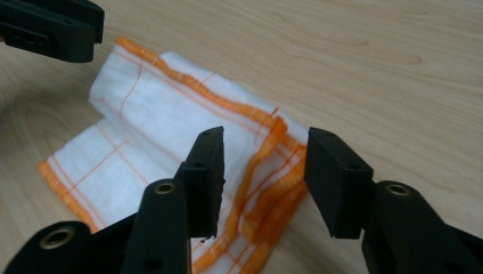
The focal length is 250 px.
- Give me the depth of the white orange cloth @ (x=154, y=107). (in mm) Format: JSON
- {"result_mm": 164}
